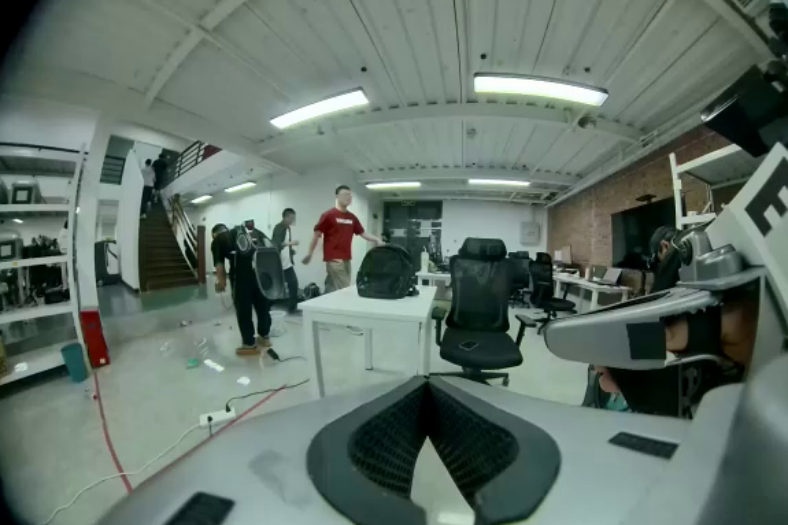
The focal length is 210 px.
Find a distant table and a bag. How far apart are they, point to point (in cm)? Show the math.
Distant table: pixel (378, 309), depth ≈ 88.6 cm
Bag: pixel (387, 273), depth ≈ 111.8 cm
Offset in the image plane ≈ 15.9 cm
Depth offset = 111.8 − 88.6 = 23.2 cm
Straight-line distance = √(offset in the image plane² + depth offset²) = √(15.9² + 23.2²) = 28.1 cm
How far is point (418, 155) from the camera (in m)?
3.631
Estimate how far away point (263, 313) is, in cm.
176.0
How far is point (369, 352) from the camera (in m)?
1.685
